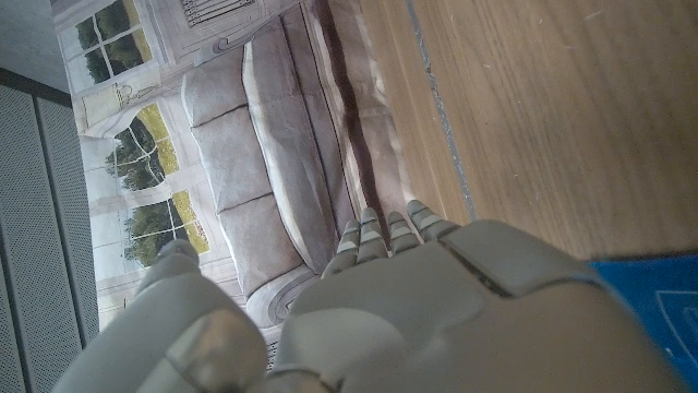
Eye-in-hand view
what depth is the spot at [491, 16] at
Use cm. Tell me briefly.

The spot at [491, 16] is at a depth of 17.2cm.

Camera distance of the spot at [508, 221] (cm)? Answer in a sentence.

The z-distance from the camera to the spot at [508, 221] is 21.2cm.

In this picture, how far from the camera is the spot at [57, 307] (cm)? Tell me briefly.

The camera is separated from the spot at [57, 307] by 101.3cm.

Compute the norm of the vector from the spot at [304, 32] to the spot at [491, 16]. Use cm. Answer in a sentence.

Measured point to point, the spot at [304, 32] and the spot at [491, 16] are 48.2cm apart.

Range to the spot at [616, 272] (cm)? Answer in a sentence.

By my estimate, the spot at [616, 272] is 12.1cm from the camera.

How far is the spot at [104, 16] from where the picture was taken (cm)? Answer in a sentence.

Looking through the camera, the spot at [104, 16] is about 64.7cm away.

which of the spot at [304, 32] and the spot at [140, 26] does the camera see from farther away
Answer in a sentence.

Of the spot at [304, 32] and the spot at [140, 26], the one with the larger depth is the spot at [140, 26].

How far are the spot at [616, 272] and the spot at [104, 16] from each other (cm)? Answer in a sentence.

As the crow flies, the spot at [616, 272] to the spot at [104, 16] is 104.9cm.

